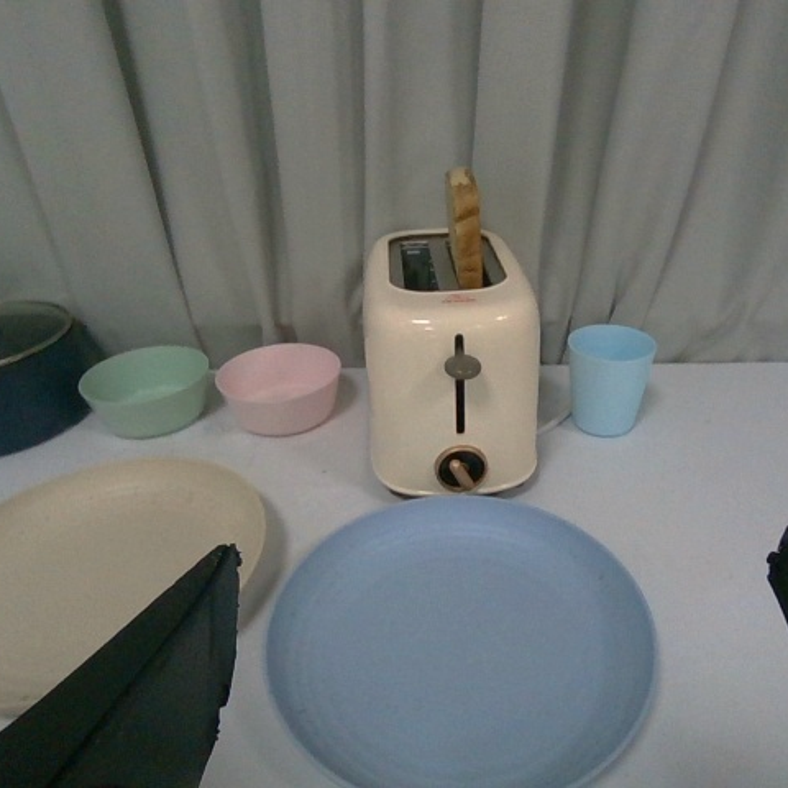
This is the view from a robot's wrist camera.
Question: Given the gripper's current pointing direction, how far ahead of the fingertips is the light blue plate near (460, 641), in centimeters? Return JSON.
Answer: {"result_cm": 19.6}

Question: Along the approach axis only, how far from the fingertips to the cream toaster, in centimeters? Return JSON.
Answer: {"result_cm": 32.8}

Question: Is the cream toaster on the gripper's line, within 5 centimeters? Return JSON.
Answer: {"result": false}

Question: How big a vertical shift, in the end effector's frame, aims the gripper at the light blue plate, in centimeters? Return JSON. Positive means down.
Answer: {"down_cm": 25.6}

